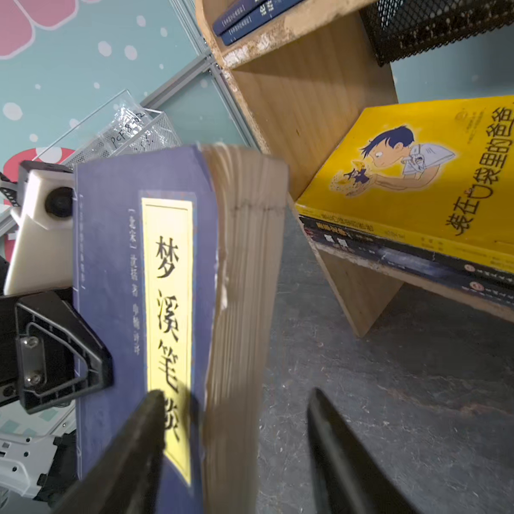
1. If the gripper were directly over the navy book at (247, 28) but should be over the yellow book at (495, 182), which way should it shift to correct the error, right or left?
right
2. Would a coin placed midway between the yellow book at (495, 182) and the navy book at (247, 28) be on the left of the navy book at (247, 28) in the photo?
no
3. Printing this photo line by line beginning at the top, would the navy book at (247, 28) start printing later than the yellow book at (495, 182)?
no
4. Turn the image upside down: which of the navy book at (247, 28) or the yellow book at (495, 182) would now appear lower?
the navy book
